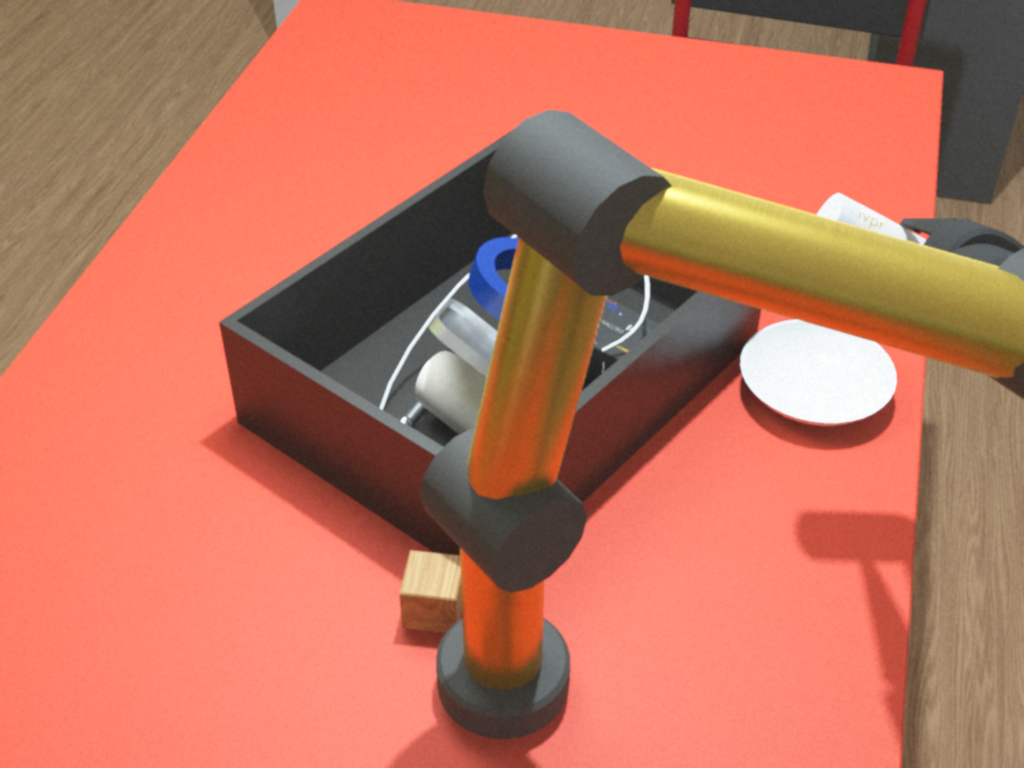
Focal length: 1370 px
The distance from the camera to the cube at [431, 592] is forty-one inches.
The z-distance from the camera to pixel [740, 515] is forty-six inches.
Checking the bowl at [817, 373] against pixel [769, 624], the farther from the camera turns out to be the bowl at [817, 373].
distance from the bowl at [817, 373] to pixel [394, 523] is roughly seventeen inches
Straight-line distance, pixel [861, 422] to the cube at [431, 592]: eighteen inches.
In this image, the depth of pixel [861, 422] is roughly forty-nine inches.
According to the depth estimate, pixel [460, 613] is forty-two inches from the camera.
